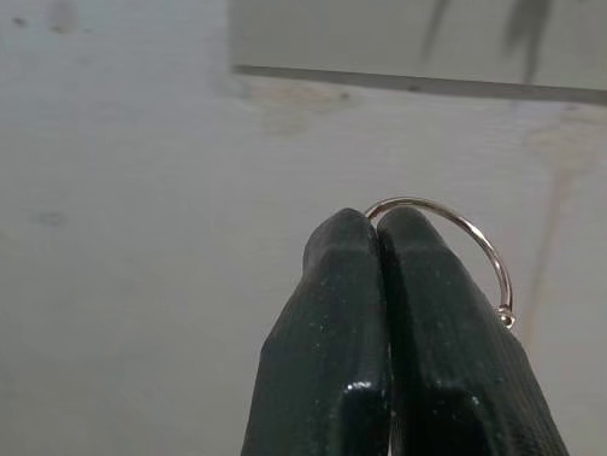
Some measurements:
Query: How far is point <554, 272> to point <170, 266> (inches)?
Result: 13.7in.
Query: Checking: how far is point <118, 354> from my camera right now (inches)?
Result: 21.5in.
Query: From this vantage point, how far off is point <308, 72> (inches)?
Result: 14.6in.
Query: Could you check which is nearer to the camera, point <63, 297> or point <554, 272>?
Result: Point <554, 272>.
